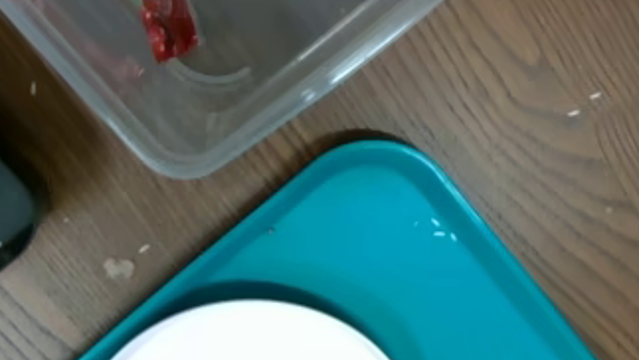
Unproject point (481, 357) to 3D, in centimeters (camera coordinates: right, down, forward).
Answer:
(9.4, 10.2, 35.9)

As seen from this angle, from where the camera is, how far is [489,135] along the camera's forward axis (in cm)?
34.2

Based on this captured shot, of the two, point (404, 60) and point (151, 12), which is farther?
point (404, 60)

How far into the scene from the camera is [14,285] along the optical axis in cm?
34.0

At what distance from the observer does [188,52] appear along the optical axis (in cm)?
32.2

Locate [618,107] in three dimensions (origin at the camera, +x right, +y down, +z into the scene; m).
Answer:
(0.163, -0.039, 0.344)

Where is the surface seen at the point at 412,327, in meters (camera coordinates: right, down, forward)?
(0.052, 0.083, 0.353)

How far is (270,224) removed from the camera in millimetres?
338

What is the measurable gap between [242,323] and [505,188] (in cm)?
15.9

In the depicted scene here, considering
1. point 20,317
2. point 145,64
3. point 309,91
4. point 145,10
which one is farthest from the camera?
point 20,317

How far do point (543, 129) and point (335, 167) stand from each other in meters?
0.115

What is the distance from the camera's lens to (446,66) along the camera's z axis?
1.099 ft

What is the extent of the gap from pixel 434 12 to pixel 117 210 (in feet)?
0.624

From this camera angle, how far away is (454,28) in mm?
333

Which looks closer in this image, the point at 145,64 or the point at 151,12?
the point at 151,12

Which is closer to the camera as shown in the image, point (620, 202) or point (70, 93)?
point (70, 93)

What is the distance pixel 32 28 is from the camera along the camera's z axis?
221 millimetres

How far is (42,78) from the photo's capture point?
1.065 ft

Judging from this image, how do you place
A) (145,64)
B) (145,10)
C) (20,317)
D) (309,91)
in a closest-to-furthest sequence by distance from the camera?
(309,91), (145,10), (145,64), (20,317)

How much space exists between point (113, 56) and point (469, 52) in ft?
0.580

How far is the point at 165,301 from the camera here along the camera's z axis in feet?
1.107

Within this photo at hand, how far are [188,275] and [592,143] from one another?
228 millimetres

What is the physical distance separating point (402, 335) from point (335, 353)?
4.0 cm
